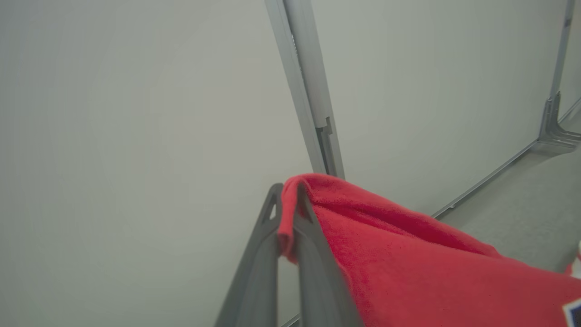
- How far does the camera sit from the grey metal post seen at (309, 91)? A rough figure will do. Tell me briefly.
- Looking through the camera, the grey metal post seen at (309, 91) is about 40 cm away.
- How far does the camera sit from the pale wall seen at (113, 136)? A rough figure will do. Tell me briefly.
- Looking through the camera, the pale wall seen at (113, 136) is about 28 cm away.
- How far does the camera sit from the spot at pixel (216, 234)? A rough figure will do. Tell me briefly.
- Looking through the camera, the spot at pixel (216, 234) is about 38 cm away.
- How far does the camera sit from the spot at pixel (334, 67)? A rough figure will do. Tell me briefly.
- Looking through the camera, the spot at pixel (334, 67) is about 40 cm away.
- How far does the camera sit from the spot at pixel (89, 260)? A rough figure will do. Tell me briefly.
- Looking through the camera, the spot at pixel (89, 260) is about 30 cm away.
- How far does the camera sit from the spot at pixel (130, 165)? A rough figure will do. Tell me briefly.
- Looking through the camera, the spot at pixel (130, 165) is about 30 cm away.
